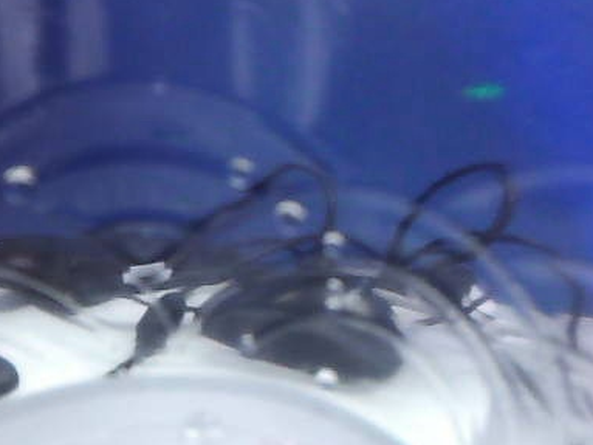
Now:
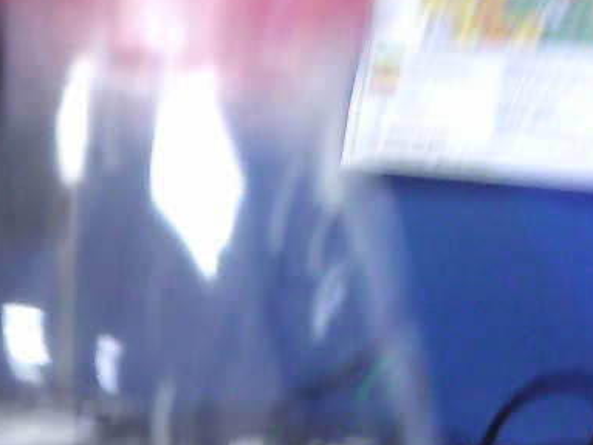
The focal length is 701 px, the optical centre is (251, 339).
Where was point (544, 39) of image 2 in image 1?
out of view
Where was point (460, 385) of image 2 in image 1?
[364, 190]
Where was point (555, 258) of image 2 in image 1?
[456, 39]
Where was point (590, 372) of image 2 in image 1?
[492, 164]
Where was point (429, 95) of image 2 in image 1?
out of view
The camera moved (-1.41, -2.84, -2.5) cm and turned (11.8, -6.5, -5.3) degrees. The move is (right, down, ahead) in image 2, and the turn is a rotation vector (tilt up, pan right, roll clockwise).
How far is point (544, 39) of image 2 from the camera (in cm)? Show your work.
Match in image 1: out of view, so can't triangulate
Depth by eye: about 49.4 cm
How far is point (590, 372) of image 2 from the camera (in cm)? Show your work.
Match in image 1: (492, 164)
Lens distortion: small
Corrected for the turn = (492, 164) rotated by (-11.8, 6.5, 5.3) degrees = (586, 334)
Disparity in y = 334 - 372 = -38 px
Pixels from centre = 334 - 339 = -5 px
Depth = (focal length * move down - pixels from centre * move ahead) / disparity = (701 * (-2.84) - (-5) * (-2.5)) / (-38) = (-1990.84 - 12.5) / (-38) = -2003.34 / (-38) = 52.7 cm
